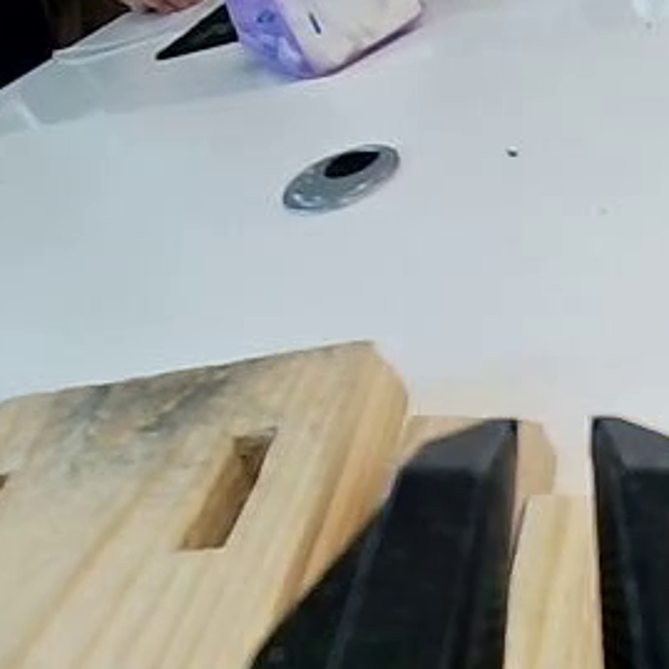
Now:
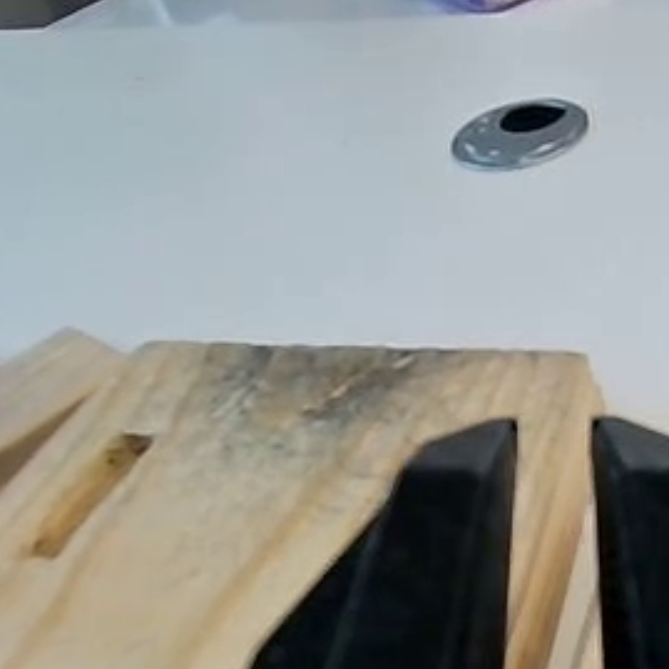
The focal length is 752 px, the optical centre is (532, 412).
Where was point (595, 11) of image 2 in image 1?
[409, 64]
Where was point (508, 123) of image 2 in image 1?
[331, 170]
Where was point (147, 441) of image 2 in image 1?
[5, 477]
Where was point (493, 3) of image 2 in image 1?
[321, 69]
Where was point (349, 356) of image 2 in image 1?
[177, 378]
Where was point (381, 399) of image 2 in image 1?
[203, 405]
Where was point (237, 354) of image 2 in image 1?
[82, 394]
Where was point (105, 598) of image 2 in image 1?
out of view
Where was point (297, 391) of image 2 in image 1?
[133, 413]
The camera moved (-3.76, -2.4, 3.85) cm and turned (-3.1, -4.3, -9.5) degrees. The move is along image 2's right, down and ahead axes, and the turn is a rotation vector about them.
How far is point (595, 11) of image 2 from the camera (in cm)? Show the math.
In image 1: (409, 64)
Lens distortion: small
Without the rotation = (409, 64) rotated by (3.1, 4.3, 9.5) degrees = (527, 5)
Parallax in x = 527 - 595 = -68 px
Pixels from centre = 527 - 532 = -5 px
Depth = (focal length · move right - pixels from centre · move ahead) / parallax = (752 · (-3.76) - (-5) · 3.85) / (-68) = (-2827.52 - (-19.25)) / (-68) = -2808.27 / (-68) = 41.3 cm
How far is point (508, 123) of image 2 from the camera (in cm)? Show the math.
In image 1: (331, 170)
Lens distortion: small
Without the rotation = (331, 170) rotated by (3.1, 4.3, 9.5) degrees = (433, 103)
Parallax in x = 433 - 508 = -75 px
Pixels from centre = 433 - 532 = -99 px
Depth = (focal length · move right - pixels from centre · move ahead) / parallax = (752 · (-3.76) - (-99) · 3.85) / (-75) = (-2827.52 - (-381.15)) / (-75) = -2446.37 / (-75) = 32.6 cm
